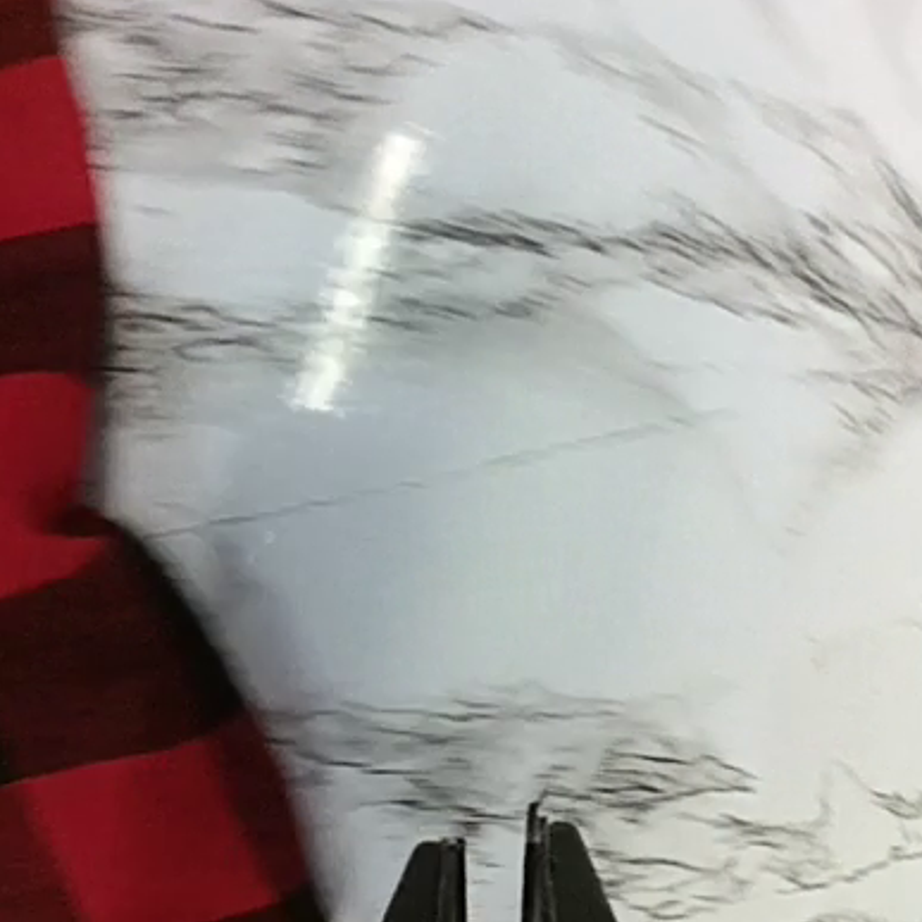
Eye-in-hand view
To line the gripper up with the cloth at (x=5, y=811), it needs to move 3 inches to the left.
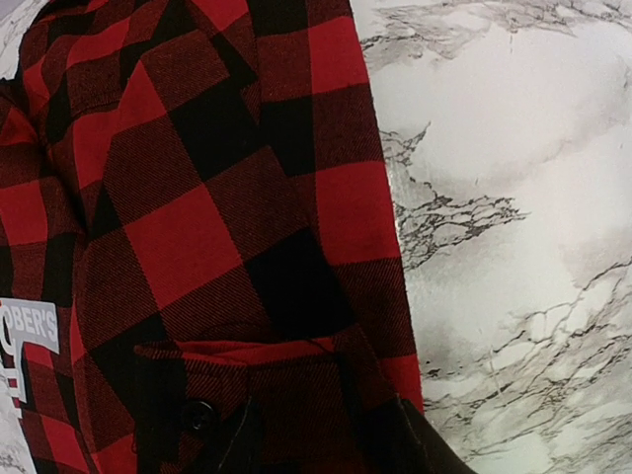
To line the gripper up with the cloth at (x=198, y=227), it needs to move 2 inches to the left.
